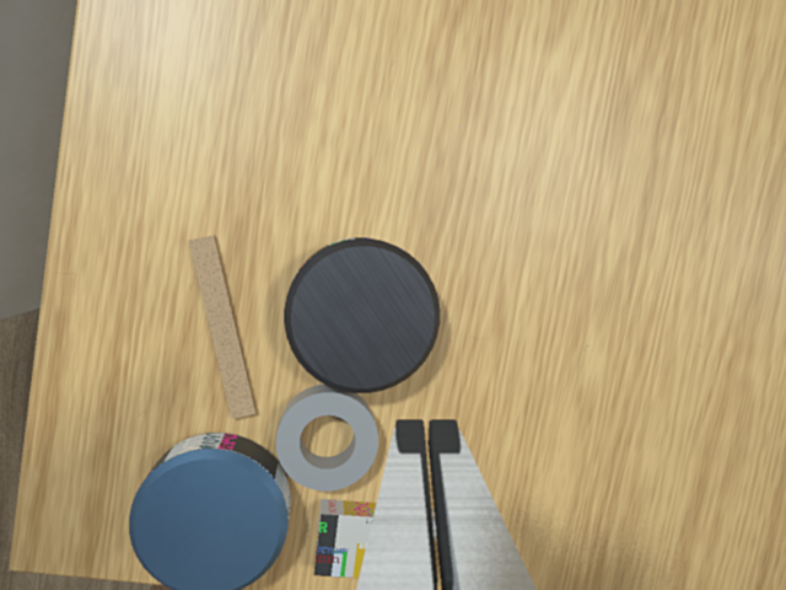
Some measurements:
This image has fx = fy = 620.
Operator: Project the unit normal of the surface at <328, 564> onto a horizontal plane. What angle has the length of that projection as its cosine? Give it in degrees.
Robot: about 90 deg
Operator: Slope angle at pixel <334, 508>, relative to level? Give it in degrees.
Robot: about 90 deg
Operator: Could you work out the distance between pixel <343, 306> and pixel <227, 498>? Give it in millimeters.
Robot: about 121 millimetres
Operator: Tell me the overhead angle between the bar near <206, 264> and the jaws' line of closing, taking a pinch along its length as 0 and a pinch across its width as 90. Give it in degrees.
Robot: about 78 deg
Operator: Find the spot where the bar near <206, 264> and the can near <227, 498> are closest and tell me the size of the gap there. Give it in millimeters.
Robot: about 9 millimetres
